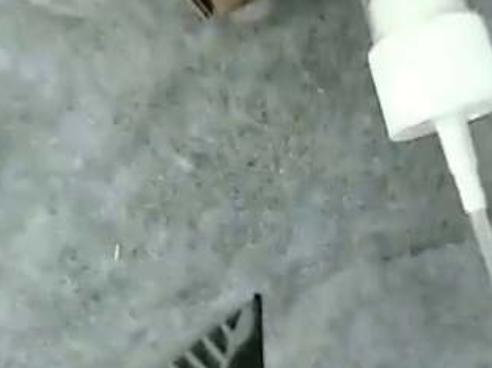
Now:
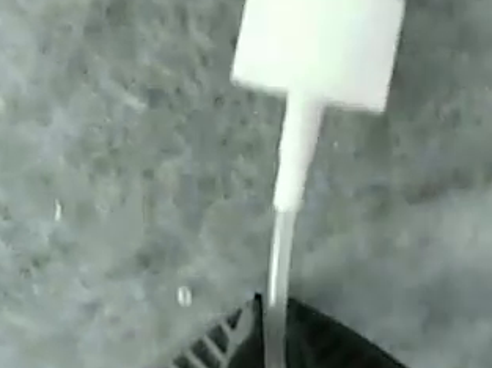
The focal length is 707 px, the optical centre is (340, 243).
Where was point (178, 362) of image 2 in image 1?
on the gripper
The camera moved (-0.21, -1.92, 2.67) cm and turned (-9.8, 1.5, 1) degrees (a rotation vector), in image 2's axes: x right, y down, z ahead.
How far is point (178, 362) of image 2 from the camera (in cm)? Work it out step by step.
Same point in image 1: it moves with the camera, so can't triangulate
Depth by eye ~ 11.2 cm
